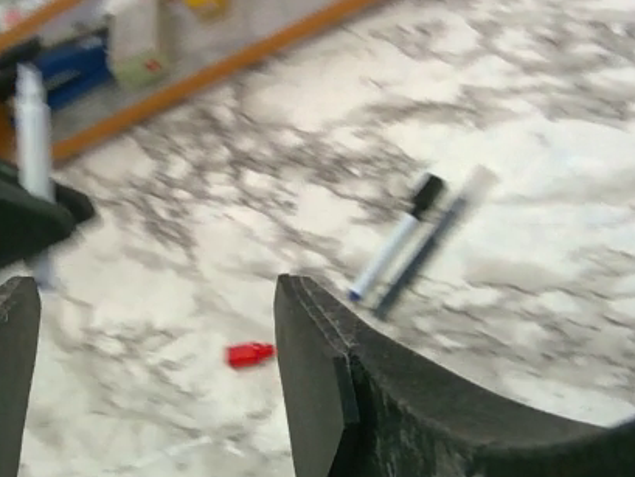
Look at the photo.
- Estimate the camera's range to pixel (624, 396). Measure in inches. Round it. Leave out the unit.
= 15
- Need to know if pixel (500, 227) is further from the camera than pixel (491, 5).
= No
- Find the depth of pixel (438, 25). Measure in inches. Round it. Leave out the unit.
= 23
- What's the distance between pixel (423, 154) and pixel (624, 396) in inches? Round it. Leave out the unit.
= 8
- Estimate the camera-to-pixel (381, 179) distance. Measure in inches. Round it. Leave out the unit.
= 20
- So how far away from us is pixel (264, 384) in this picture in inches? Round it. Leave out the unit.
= 18
